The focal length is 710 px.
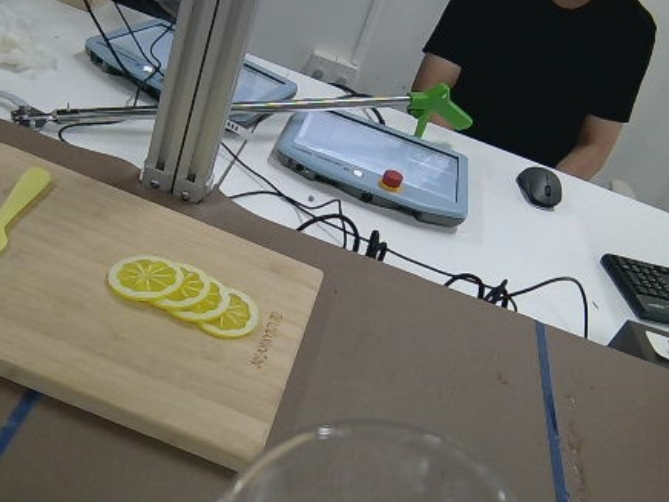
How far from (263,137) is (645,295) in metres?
0.618

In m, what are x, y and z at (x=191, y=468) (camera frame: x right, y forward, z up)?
(-0.096, 0.467, -0.146)

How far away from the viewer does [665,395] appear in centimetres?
72.5

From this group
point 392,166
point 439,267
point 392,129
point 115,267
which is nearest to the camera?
point 115,267

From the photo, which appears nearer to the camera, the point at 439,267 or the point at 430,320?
the point at 430,320

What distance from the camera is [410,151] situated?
1167 mm

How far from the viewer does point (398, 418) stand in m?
0.571

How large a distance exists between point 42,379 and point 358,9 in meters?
2.242

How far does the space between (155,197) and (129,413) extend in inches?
10.66

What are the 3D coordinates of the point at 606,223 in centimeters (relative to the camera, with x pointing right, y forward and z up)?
(47.6, 127.1, 4.8)

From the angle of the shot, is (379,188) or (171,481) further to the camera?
(379,188)

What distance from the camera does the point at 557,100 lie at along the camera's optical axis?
158.3 centimetres

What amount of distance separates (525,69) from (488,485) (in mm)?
1524

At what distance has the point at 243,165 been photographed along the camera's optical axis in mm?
1018

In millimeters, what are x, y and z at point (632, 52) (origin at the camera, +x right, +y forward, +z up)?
(632, 1553, 420)

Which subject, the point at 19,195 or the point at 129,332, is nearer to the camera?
the point at 129,332

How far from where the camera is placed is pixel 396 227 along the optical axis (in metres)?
1.015

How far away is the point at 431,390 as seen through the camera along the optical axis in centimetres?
61.2

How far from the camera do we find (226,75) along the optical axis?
0.630 meters

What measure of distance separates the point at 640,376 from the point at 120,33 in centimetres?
92.6

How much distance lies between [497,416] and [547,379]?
9.1cm

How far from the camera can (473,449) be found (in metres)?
0.574

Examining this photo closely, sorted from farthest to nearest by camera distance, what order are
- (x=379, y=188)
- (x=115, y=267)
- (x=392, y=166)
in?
(x=392, y=166) > (x=379, y=188) > (x=115, y=267)
